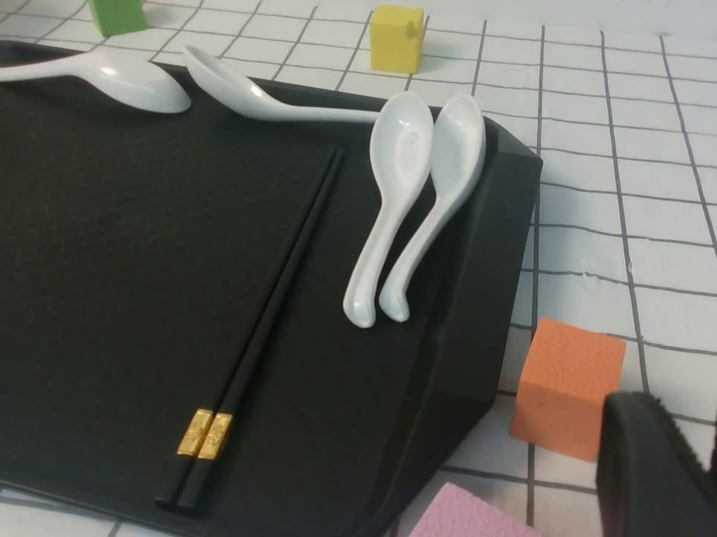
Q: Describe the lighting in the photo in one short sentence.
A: The scene is brightly lit, with the objects clearly visible.
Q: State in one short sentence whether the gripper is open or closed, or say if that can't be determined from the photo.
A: It can't be determined, because too little of the gripper is in view.
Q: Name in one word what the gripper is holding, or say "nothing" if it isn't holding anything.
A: Nothing
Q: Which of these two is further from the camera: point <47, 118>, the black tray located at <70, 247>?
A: point <47, 118>
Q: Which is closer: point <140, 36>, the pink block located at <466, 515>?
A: the pink block located at <466, 515>
